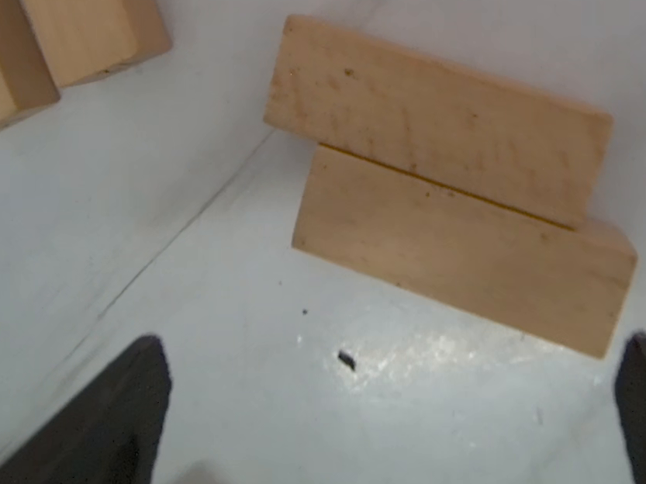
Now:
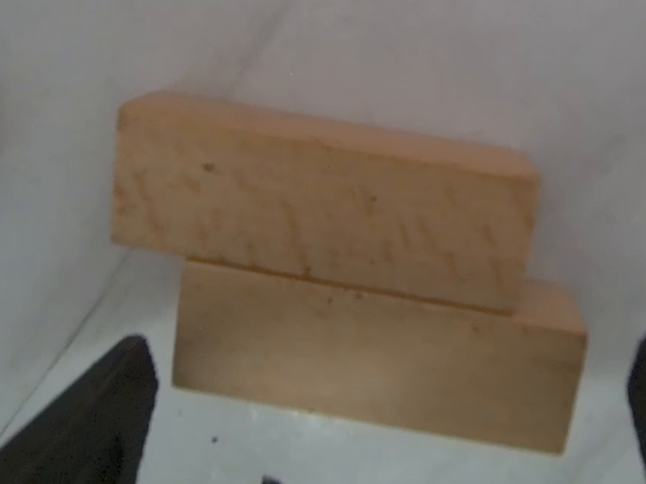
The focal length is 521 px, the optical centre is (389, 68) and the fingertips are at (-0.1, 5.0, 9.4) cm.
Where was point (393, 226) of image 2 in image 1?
[488, 141]
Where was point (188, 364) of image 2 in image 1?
[306, 230]
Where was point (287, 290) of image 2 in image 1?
[394, 181]
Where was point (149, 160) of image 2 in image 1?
[303, 60]
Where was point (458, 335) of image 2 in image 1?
[529, 239]
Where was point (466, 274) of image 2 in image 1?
[542, 190]
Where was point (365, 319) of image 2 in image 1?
[454, 214]
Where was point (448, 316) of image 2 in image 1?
[522, 222]
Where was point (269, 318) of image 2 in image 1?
[377, 202]
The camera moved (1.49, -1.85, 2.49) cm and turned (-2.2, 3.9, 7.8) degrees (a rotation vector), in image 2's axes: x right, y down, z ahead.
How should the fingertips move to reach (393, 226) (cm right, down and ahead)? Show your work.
Match in image 1: (488, 141)
Lens distortion: small
Corrected for the turn = (488, 141) rotated by (2.2, -3.9, -7.8) degrees = (459, 109)
Shift in y = 109 - 226 = -117 px
Pixels from centre = 109 - 68 = 41 px
Depth = (focal length * move down - pixels from centre * move ahead) / shift = (521 * (-1.85) - 41 * 2.49) / (-117) = (-963.85 - 102.09) / (-117) = -1065.94 / (-117) = 9.1 cm
Right of the camera ≈ 0.1 cm
Down from the camera ≈ 2.6 cm
Offset = (right, down, depth) - fingertips = (0.1, 2.6, 9.1) - (-0.1, 5.0, 9.4) = (0.2, -2.4, -0.3) cm
Between the fingers? no
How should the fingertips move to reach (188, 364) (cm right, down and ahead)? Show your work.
Match in image 1: (306, 230)
Lens distortion: small
Corrected for the turn = (306, 230) rotated by (2.2, -3.9, -7.8) degrees = (292, 222)
Shift in y = 222 - 364 = -142 px
Pixels from centre = 222 - 68 = 154 px
Depth = (focal length * move down - pixels from centre * move ahead) / shift = (521 * (-1.85) - 154 * 2.49) / (-142) = (-963.85 - 383.46) / (-142) = -1347.31 / (-142) = 9.5 cm
Right of the camera ≈ -3.7 cm
Down from the camera ≈ 5.1 cm
Offset = (right, down, depth) - fingertips = (-3.7, 5.1, 9.5) - (-0.1, 5.0, 9.4) = (-3.6, 0.1, 0.1) cm
Between the fingers? maybe
